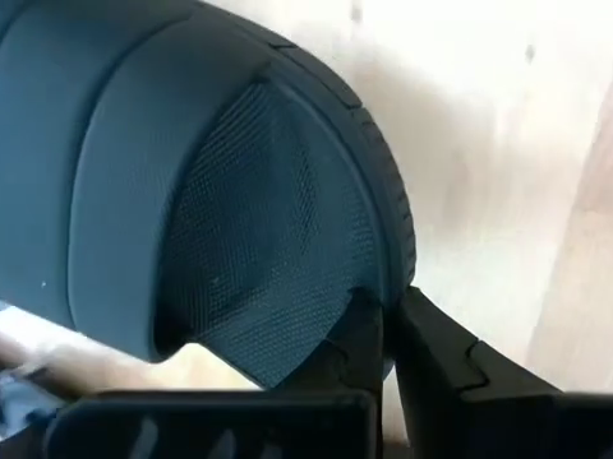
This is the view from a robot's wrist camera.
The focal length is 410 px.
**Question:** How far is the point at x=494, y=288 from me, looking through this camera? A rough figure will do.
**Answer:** Roughly 17 centimeters.

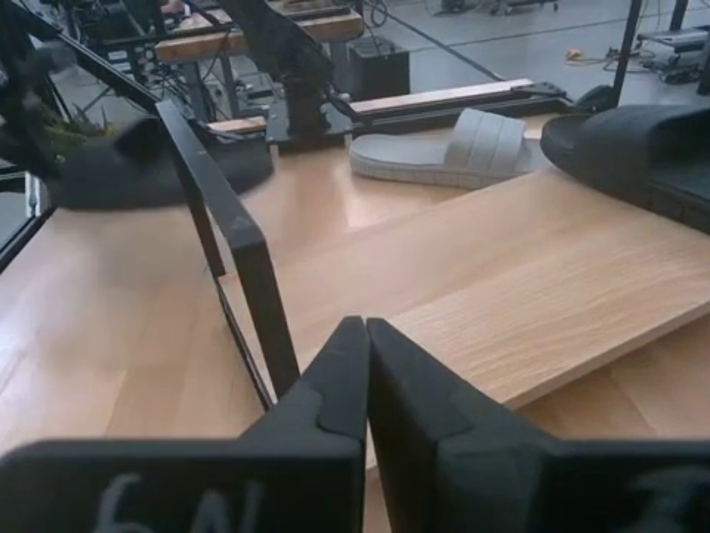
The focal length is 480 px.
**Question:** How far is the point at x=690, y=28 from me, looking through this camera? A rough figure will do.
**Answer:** Roughly 349 centimeters.

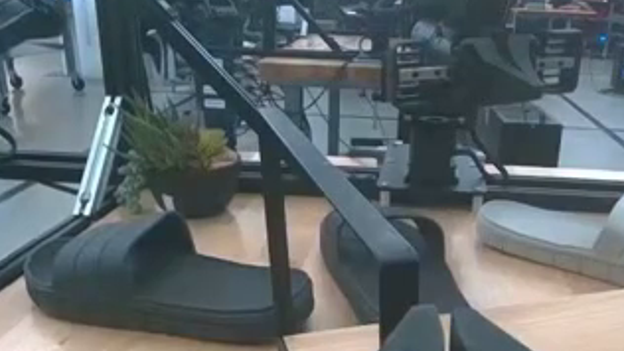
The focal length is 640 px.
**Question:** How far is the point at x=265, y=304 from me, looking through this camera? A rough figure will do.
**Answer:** Roughly 45 centimeters.

